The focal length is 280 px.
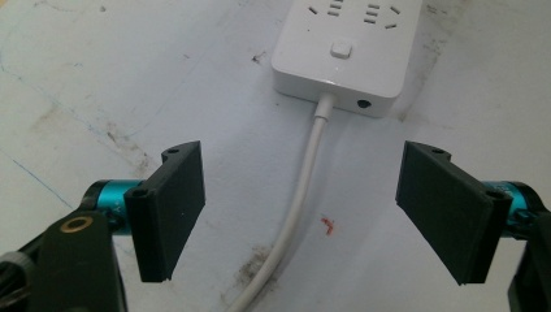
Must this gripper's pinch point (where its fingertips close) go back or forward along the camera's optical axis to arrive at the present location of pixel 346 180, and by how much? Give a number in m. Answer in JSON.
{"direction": "forward", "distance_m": 0.077}

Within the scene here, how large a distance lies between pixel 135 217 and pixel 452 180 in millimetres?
87

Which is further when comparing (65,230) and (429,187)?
(429,187)

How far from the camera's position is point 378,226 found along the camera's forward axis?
180 mm

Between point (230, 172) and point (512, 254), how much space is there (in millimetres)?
183

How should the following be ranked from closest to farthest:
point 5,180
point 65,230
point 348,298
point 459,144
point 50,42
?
point 65,230, point 348,298, point 459,144, point 5,180, point 50,42

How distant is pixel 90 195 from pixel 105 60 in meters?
0.205

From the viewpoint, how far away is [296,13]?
197mm

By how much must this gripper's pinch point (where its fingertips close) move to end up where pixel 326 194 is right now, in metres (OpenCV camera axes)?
(0.025, 0.018, 0.075)

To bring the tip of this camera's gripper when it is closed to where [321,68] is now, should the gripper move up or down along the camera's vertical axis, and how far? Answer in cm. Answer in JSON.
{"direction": "up", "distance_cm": 6.4}

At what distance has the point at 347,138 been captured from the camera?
7.81 inches

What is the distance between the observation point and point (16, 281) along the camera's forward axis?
0.059 metres

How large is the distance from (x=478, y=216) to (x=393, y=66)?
0.433 ft

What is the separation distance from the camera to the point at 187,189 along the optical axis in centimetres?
9.3

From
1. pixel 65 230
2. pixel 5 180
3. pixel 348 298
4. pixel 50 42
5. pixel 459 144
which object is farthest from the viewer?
pixel 50 42

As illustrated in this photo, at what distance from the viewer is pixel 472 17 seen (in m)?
0.217

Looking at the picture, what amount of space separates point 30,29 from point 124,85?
4.72 inches

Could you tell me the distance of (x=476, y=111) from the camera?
0.196 m

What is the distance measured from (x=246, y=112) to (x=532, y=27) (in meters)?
0.223

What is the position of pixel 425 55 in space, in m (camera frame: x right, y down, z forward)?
(0.113, -0.076, 0.212)

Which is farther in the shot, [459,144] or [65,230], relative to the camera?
[459,144]

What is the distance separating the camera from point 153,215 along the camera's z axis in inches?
2.83

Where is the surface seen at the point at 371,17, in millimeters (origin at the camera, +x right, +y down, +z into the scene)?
(65, -94, 191)

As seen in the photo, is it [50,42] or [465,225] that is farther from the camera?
[50,42]

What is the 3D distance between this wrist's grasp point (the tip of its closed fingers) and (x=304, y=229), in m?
0.081

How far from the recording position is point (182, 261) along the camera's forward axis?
0.605ft

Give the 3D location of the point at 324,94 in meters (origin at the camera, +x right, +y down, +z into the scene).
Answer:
(0.032, -0.041, 0.189)
